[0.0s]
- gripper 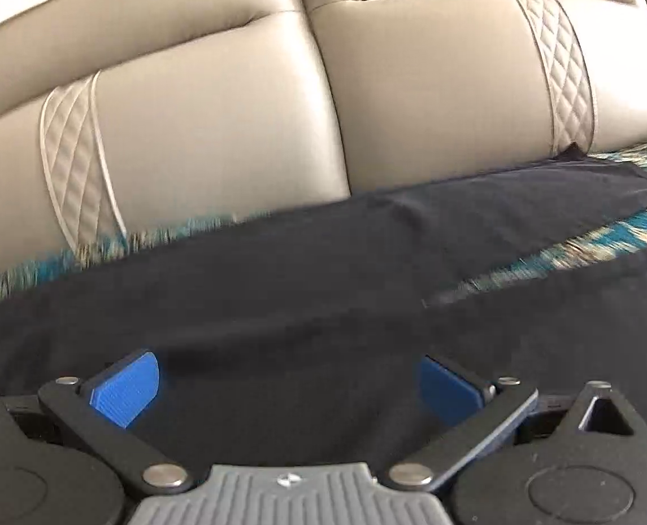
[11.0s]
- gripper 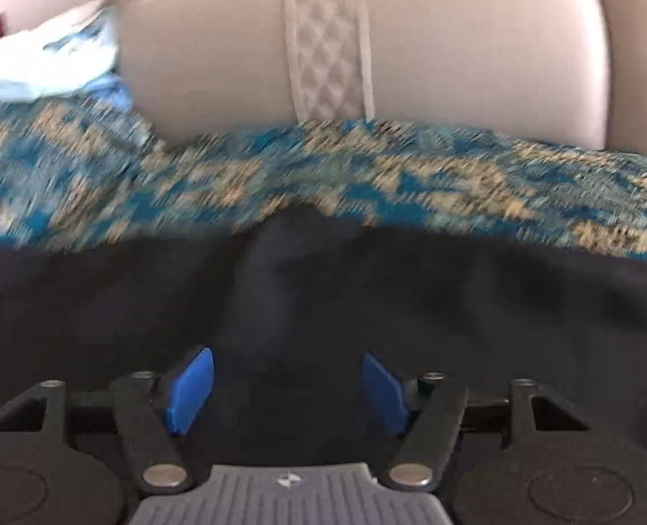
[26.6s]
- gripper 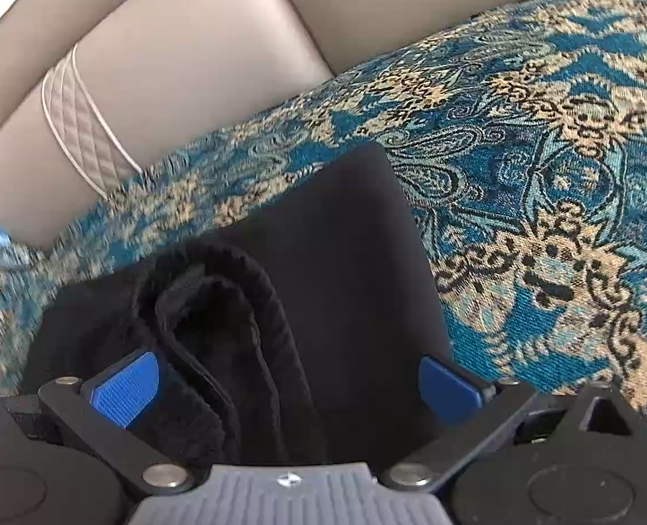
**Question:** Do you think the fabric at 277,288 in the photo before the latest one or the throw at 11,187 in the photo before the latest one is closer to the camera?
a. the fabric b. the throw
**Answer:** a

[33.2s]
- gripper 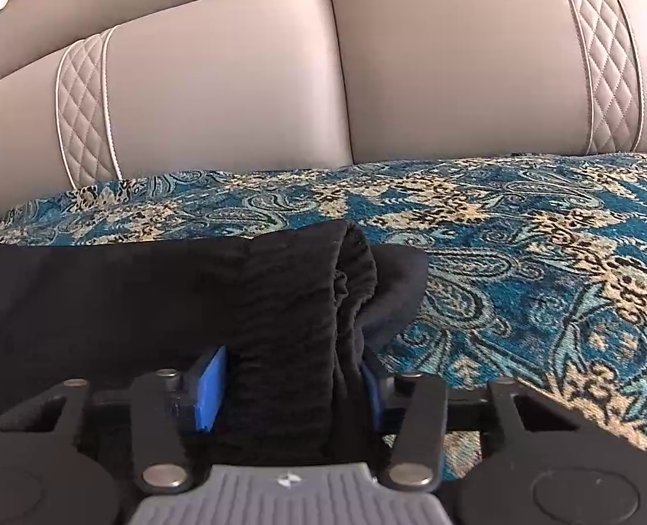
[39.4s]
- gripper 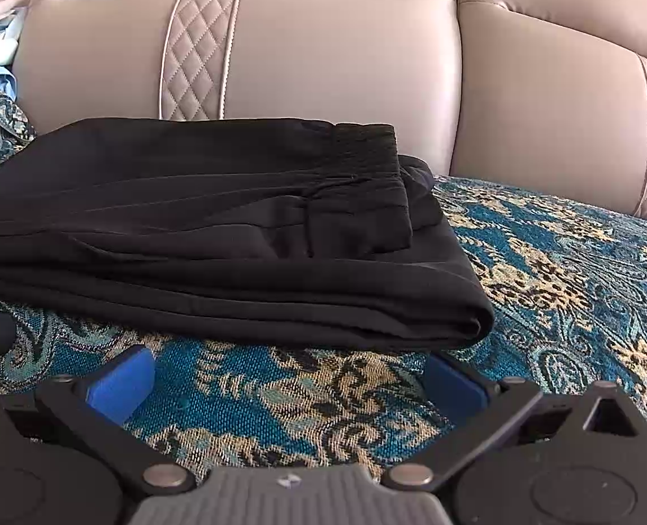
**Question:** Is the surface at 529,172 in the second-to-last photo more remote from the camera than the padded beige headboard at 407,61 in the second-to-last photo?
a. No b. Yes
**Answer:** a

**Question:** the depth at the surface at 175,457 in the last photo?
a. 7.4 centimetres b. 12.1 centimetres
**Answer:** b

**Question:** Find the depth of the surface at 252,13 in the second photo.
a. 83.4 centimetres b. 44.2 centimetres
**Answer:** b

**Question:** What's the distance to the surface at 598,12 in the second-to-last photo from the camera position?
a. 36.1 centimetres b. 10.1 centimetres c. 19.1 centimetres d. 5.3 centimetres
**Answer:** a

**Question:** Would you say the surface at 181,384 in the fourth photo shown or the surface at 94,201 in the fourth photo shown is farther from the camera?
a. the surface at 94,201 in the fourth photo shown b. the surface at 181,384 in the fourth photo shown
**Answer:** a

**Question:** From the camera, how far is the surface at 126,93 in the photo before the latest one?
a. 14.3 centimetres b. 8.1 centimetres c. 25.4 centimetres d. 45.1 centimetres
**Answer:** d

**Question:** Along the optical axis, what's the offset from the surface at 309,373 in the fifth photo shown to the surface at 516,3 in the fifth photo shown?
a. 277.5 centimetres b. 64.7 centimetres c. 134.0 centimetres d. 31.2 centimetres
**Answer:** d

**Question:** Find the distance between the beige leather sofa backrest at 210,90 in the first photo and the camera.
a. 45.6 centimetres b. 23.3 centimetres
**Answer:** a

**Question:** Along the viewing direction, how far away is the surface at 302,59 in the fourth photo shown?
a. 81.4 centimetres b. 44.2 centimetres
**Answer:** b

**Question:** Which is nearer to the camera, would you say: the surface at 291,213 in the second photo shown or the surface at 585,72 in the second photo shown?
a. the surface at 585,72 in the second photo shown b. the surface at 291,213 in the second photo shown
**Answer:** b

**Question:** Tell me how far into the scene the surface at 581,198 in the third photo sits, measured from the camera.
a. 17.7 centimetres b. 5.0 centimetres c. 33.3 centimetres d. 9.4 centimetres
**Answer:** a

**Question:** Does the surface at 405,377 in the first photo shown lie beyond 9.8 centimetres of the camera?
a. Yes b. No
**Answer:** a

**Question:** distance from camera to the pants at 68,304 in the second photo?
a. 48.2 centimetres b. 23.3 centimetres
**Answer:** b

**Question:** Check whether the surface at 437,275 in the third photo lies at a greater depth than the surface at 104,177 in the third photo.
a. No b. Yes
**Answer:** a

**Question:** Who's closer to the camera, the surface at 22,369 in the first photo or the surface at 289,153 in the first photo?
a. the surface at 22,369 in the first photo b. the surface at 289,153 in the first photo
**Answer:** a

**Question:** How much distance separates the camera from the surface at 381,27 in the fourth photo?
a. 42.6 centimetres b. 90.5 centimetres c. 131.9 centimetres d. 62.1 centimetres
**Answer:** a

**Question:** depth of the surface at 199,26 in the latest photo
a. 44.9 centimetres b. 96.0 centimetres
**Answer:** a

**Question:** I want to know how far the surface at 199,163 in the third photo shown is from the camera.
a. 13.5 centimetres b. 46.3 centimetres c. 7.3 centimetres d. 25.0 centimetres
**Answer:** b

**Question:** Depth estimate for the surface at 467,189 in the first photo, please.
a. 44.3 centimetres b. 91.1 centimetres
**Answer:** a

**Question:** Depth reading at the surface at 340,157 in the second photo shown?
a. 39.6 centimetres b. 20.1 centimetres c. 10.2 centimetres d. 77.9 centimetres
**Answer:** a

